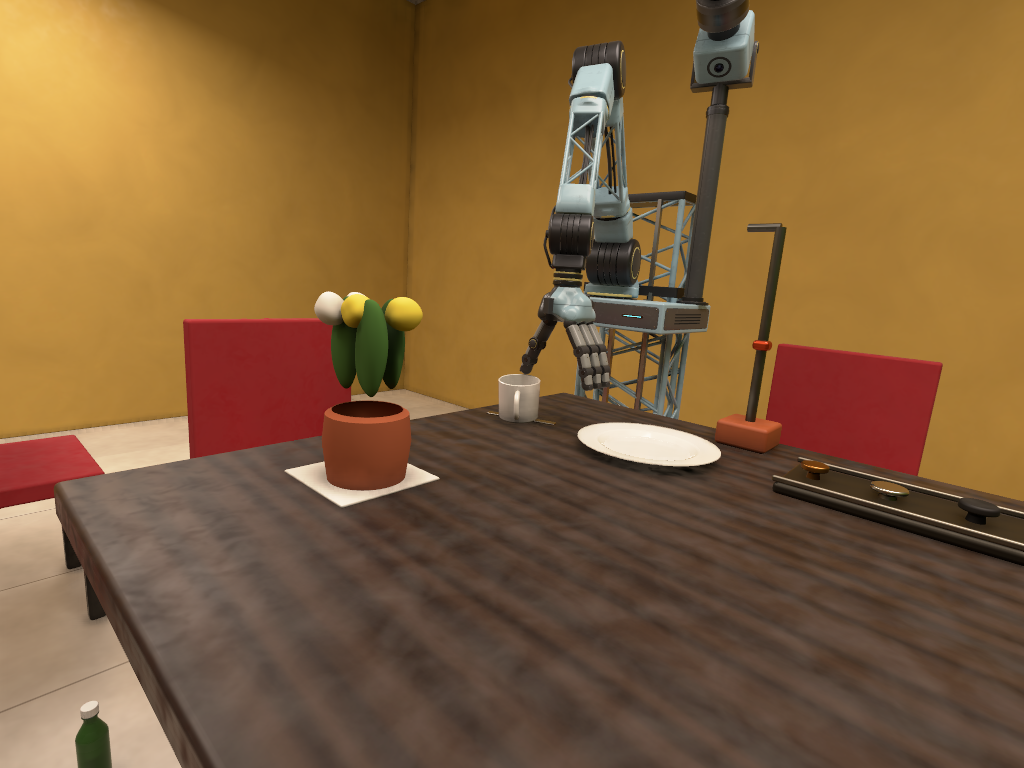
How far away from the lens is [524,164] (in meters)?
3.666

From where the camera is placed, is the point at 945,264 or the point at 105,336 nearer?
the point at 945,264

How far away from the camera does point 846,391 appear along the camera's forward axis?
1.662 m

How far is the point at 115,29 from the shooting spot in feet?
9.674

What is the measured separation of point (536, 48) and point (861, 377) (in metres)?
3.038

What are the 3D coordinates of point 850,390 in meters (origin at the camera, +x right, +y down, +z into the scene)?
(1.062, 0.020, 1.654)

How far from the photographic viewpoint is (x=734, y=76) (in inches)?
53.92

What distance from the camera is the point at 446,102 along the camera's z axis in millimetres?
4132

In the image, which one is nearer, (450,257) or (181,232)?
(181,232)

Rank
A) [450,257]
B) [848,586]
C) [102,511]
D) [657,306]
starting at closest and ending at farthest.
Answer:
[848,586], [102,511], [657,306], [450,257]

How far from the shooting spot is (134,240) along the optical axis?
10.446ft

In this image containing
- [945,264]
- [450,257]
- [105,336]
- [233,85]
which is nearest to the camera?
[945,264]

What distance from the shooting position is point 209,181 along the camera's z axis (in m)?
3.419

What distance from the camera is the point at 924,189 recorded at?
222.8cm

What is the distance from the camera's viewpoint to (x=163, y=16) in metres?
3.094

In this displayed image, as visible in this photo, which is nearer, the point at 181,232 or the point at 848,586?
the point at 848,586

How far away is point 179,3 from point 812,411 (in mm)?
4040

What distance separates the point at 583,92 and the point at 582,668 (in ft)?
3.580

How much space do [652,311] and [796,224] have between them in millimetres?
1684

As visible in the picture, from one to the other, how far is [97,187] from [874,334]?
4.161 m

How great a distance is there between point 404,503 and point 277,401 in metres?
0.926

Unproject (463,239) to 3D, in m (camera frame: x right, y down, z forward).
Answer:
(-0.382, -1.137, 4.149)

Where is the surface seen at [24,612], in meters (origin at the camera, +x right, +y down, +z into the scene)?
(-1.424, 0.668, 1.541)
